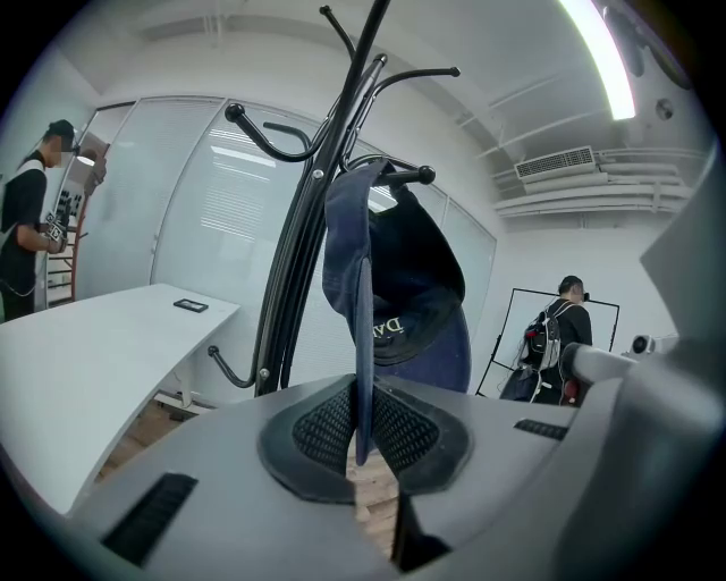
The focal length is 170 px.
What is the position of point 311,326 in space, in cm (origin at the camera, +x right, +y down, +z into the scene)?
(-35.3, 25.9, 116.1)

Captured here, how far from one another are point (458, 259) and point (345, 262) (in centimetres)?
179.4

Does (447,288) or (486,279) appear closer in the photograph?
(447,288)

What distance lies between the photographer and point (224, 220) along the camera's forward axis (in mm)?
844

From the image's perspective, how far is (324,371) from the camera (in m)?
1.250

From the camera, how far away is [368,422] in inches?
3.53

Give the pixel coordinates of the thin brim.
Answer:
(362, 340)

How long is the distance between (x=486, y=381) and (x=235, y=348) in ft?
8.386

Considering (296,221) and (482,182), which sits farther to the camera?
(482,182)

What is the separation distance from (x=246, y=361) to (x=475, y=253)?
233.9cm

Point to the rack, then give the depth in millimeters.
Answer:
[303,261], 198 millimeters

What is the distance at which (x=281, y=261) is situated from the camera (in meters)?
0.190

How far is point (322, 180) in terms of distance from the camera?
175 millimetres

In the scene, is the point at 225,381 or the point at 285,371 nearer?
the point at 285,371

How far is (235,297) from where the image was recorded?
937mm

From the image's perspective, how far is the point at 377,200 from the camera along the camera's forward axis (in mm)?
1194

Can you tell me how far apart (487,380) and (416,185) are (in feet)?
7.463

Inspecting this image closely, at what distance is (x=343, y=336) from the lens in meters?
1.264

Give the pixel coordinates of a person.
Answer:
[565,330]

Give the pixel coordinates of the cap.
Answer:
(408, 283)

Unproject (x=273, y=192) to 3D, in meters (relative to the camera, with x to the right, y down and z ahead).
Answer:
(-0.555, -0.617, 0.930)
